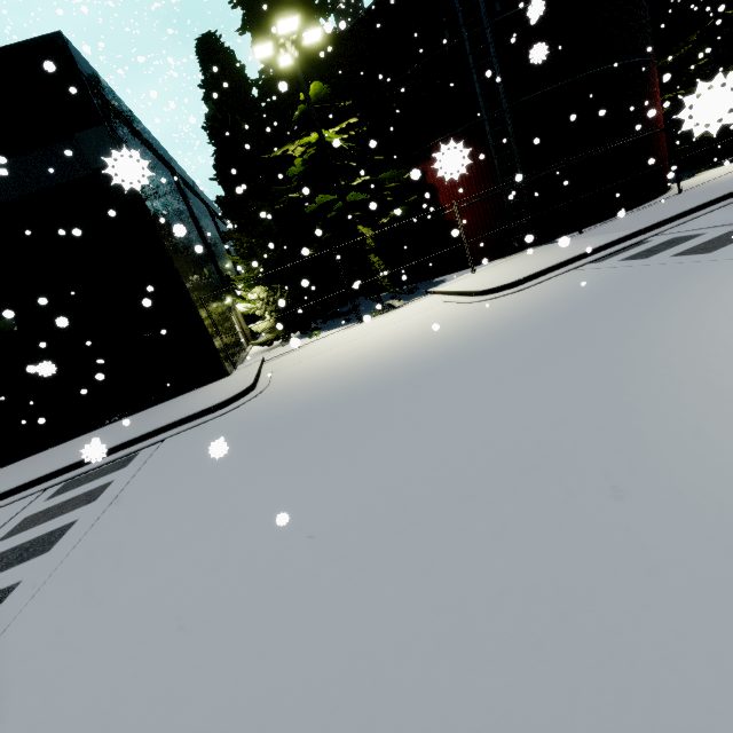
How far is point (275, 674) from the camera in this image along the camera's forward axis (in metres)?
2.49

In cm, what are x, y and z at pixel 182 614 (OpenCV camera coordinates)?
(-166, 224, 331)

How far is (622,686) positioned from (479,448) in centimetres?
236

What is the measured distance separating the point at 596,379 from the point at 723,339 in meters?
1.49

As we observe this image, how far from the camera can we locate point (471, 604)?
246cm

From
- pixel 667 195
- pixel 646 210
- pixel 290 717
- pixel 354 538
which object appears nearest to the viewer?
pixel 290 717

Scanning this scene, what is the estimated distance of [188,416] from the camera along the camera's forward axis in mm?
9664

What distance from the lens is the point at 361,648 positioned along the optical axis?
2.44 metres

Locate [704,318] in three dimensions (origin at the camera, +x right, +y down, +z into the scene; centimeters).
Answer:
(461, -65, 500)

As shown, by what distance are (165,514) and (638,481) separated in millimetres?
5741

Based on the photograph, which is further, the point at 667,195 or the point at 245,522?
the point at 667,195

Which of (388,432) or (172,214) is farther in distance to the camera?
(172,214)

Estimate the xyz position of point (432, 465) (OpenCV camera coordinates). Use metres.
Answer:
(0.73, 1.10, 4.07)

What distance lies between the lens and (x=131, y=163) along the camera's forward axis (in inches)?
58.7

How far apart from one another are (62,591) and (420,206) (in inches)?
749

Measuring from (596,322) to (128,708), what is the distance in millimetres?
7429

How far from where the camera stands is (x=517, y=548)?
2.72 meters

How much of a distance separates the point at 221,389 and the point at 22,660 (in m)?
8.14

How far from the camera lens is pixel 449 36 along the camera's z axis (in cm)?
1538

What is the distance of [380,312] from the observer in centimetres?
1490

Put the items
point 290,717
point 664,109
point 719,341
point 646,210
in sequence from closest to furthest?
1. point 290,717
2. point 719,341
3. point 646,210
4. point 664,109

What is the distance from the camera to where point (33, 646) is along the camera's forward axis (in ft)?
12.0

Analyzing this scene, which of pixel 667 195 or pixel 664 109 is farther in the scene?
pixel 664 109
